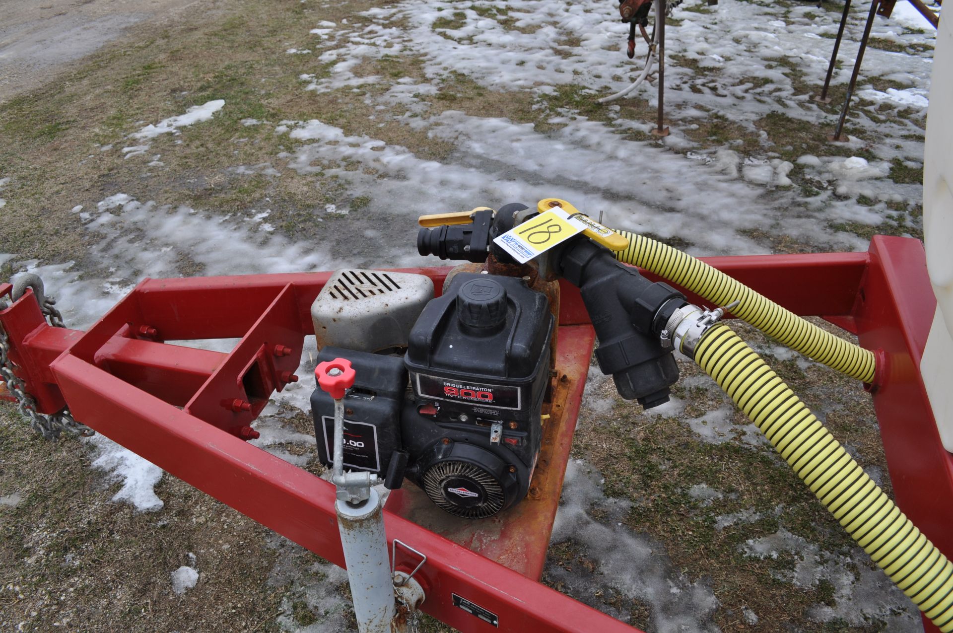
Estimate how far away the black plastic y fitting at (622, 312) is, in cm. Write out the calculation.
Endpoints: (580, 237), (650, 407)
Real size ~ 33.9 cm
Size in pixels = sqrt((650 - 580)**2 + (407 - 237)**2) = 184 px
Focal length ~ 680 px
Distance = focal length * real size / size in pixels = 680 * 33.9 / 184 = 125.3 cm
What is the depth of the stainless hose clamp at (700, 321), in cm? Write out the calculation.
Endpoints: (739, 300), (690, 358)
Real size ~ 13.2 cm
Size in pixels = sqrt((739 - 690)**2 + (358 - 300)**2) = 76 px
Distance = focal length * real size / size in pixels = 680 * 13.2 / 76 = 118.1 cm
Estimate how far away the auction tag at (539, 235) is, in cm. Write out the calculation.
Endpoints: (493, 241), (586, 225)
Real size ~ 18.4 cm
Size in pixels = sqrt((586 - 493)**2 + (241 - 225)**2) = 94 px
Distance = focal length * real size / size in pixels = 680 * 18.4 / 94 = 133.1 cm
